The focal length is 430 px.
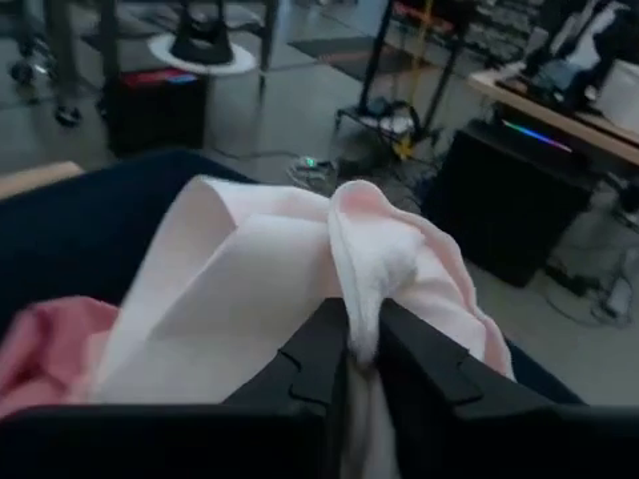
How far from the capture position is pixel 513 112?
2102mm

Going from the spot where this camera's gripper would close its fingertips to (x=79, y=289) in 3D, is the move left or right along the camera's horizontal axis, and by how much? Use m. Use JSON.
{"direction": "left", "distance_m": 0.198}

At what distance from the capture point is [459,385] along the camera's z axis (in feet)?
0.21

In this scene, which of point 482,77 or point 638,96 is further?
point 482,77

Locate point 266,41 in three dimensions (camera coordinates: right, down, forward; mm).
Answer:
(-365, -1364, 2991)

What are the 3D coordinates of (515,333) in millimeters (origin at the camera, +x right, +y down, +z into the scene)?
(839, 402, 1847)

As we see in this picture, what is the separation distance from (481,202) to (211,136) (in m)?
1.53

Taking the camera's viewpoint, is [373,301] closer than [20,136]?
Yes

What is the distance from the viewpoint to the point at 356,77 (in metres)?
3.82

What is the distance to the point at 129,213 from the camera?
34.8cm

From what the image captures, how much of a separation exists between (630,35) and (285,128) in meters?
1.81

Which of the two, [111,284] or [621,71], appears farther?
[621,71]

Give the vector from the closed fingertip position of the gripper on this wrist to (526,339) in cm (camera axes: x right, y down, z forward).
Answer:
(86.8, 40.8, 172.4)

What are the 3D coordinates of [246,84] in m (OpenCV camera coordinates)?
(-0.538, -1.144, 3.203)

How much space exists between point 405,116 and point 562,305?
1378mm

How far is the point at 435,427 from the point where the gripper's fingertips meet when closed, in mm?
45

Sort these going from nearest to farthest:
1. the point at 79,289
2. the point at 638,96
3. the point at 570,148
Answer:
the point at 79,289
the point at 638,96
the point at 570,148

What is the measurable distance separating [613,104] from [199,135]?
1.94 m

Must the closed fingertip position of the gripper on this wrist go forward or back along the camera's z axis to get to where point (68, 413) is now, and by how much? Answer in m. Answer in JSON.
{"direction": "back", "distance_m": 0.074}

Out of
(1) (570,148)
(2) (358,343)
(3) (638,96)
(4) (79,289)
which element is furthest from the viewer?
(1) (570,148)

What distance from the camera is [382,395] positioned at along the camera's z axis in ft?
0.30

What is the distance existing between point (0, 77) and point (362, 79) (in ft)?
8.69

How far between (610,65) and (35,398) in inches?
88.48

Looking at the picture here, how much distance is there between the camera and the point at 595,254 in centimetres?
246.6

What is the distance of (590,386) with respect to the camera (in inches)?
67.22

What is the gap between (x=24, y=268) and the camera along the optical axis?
0.30m

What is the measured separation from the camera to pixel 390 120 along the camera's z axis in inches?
104.37
